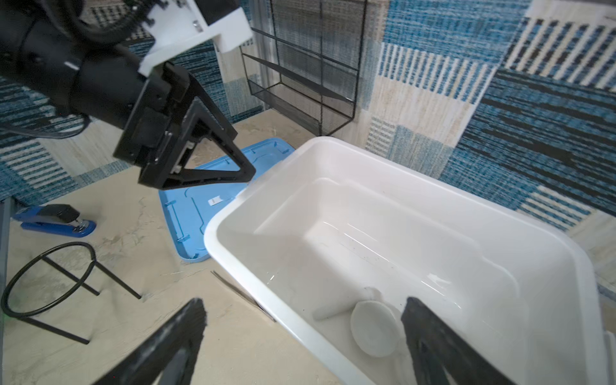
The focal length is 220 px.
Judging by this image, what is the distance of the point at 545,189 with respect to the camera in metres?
0.367

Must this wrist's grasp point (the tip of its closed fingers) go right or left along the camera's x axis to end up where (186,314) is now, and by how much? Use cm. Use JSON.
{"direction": "left", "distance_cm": 4.4}

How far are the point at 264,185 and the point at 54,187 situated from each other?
0.650 metres

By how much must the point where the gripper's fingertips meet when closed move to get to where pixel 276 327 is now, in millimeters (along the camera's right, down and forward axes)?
(-41, 141, 228)

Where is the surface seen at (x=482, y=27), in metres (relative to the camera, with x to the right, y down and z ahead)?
(0.278, -0.238, 0.339)

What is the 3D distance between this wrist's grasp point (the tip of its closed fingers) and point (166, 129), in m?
0.154

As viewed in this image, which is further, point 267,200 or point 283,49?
point 283,49

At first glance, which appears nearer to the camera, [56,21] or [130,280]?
[56,21]

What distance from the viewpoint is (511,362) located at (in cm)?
21.3

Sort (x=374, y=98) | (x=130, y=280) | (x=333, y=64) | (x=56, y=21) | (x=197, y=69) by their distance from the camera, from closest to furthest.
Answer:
(x=56, y=21) → (x=130, y=280) → (x=374, y=98) → (x=333, y=64) → (x=197, y=69)

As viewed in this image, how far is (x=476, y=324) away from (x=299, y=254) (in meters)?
0.276

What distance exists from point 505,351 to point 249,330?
30.9cm

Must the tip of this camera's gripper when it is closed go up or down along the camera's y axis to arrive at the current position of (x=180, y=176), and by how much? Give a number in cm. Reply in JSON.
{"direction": "up", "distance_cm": 6.0}

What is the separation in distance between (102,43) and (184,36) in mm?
52

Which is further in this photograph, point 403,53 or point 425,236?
point 403,53

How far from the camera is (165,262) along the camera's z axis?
0.396m

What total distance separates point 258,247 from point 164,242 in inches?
9.23

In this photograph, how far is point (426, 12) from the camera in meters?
0.383

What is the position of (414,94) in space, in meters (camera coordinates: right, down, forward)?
(0.232, -0.190, 0.460)

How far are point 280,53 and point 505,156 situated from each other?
0.640 metres

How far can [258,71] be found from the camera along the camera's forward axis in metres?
0.775

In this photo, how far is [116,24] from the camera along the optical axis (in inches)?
5.93

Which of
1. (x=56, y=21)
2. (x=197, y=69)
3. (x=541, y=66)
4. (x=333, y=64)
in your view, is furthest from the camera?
(x=197, y=69)

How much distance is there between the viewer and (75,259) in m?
0.404

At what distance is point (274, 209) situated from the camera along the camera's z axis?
12.50 inches

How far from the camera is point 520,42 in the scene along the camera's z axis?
1.038ft

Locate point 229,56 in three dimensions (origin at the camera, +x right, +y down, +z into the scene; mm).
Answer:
(-238, -396, 686)
